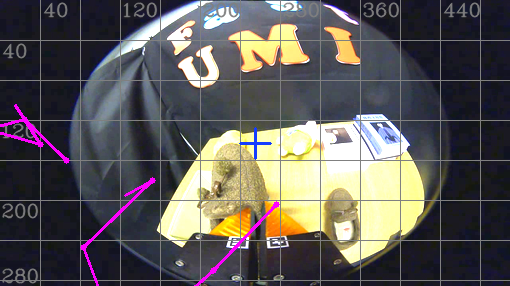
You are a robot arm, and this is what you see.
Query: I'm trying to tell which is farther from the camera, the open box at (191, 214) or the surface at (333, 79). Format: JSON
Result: {"result": "surface at (333, 79)"}
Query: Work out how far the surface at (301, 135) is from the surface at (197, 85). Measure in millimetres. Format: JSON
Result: {"result_mm": 744}
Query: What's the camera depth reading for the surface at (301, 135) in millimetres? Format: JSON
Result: {"result_mm": 454}
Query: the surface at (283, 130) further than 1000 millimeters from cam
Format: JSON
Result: {"result": false}
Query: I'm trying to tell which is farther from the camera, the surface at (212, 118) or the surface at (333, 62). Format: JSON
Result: {"result": "surface at (212, 118)"}
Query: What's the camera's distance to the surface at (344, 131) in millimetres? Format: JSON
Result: {"result_mm": 507}
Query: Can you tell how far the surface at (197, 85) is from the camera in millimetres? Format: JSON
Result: {"result_mm": 703}
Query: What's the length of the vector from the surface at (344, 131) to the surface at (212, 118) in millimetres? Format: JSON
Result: {"result_mm": 832}
